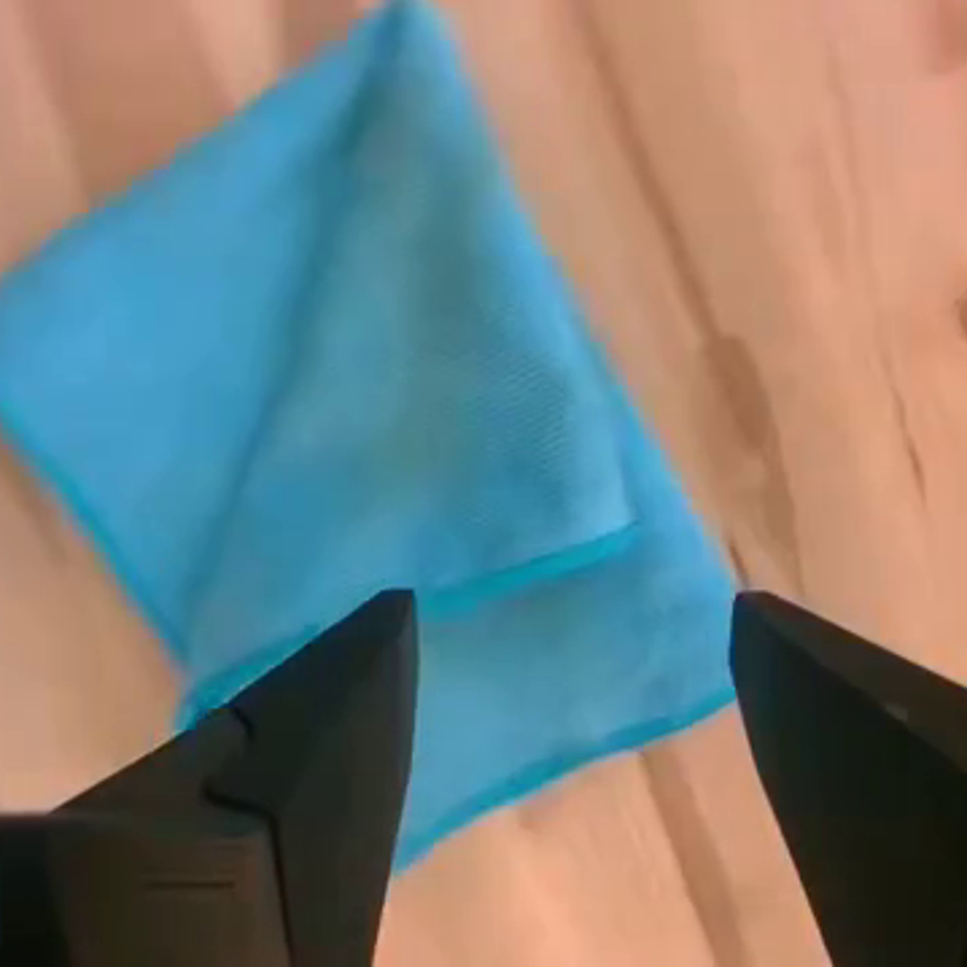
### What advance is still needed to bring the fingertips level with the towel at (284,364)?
Around 13.0 cm.

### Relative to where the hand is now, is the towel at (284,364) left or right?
Left.

